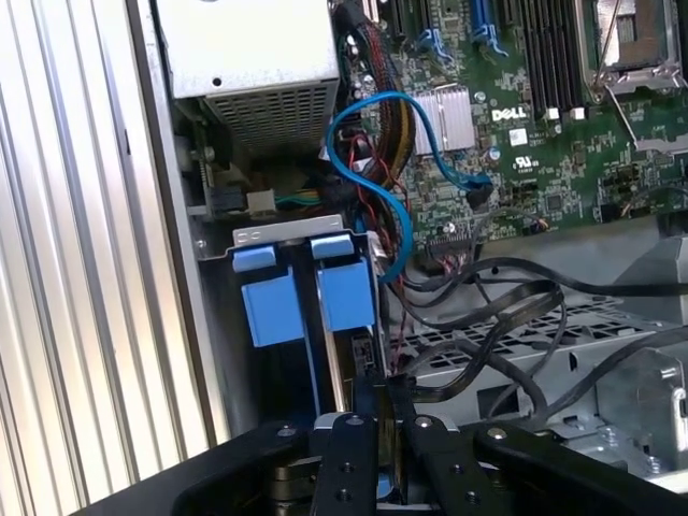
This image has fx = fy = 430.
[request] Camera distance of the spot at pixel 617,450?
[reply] 21.6 cm
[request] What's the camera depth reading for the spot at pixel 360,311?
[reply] 17.6 cm
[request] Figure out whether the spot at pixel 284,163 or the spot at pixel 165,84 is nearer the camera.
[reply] The spot at pixel 165,84
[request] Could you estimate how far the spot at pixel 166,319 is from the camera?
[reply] 31.8 cm
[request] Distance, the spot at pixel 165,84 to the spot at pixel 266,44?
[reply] 4.0 cm
